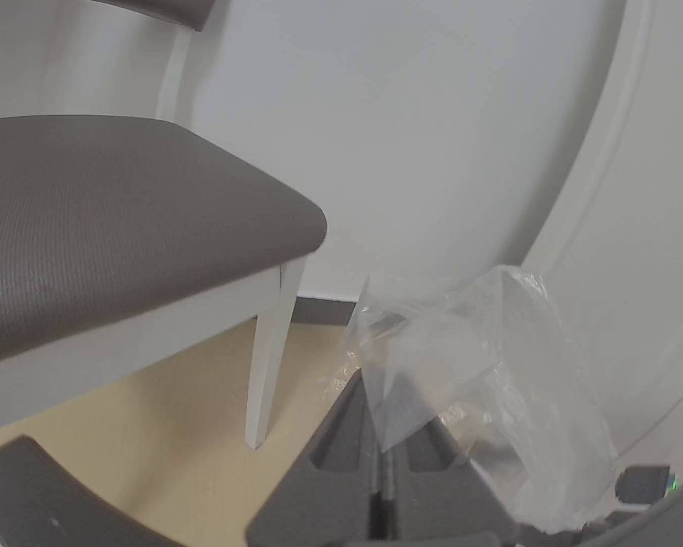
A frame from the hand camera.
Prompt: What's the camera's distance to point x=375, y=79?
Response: 16.1 inches

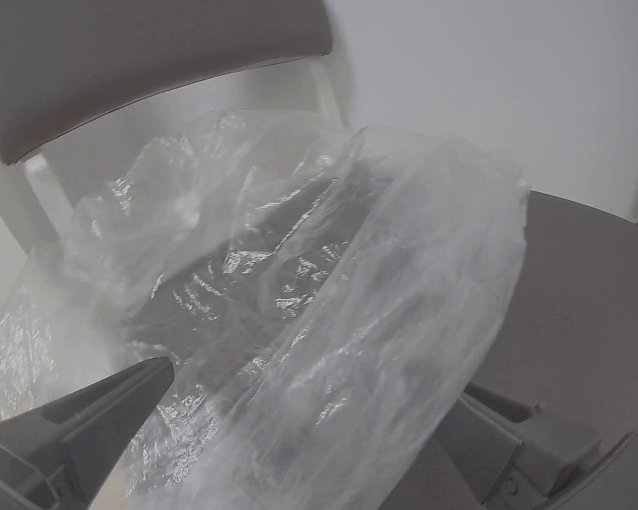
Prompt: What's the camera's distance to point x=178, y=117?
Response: 13.1 inches

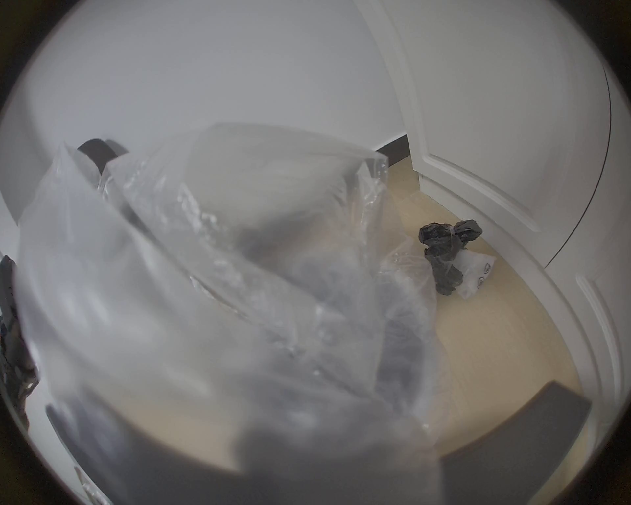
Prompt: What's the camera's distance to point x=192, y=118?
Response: 13.1 inches

